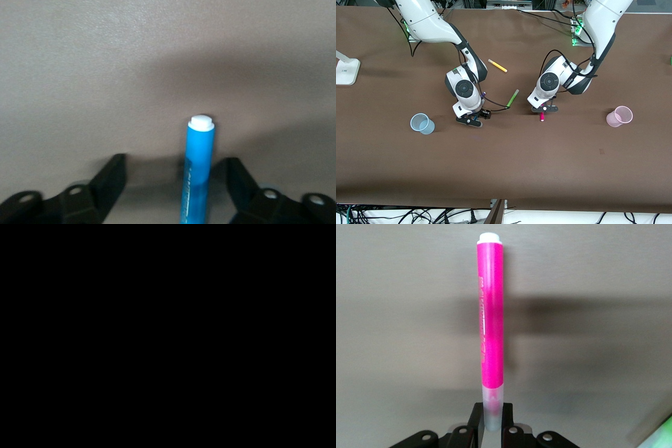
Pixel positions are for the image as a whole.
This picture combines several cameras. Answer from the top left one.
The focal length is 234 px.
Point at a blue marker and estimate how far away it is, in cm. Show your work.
Location: (198, 170)
Edge pixels: (184, 168), (209, 171)
Size in pixels = sqrt((209 - 184)^2 + (171 - 168)^2) = 25 px
True size ≈ 1.5 cm
Distance from the camera = focal length * true size / size in pixels = 234 * 1.5 / 25 = 14.0 cm
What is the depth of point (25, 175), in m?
0.152
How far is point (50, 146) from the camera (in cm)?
14.9
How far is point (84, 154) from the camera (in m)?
0.149
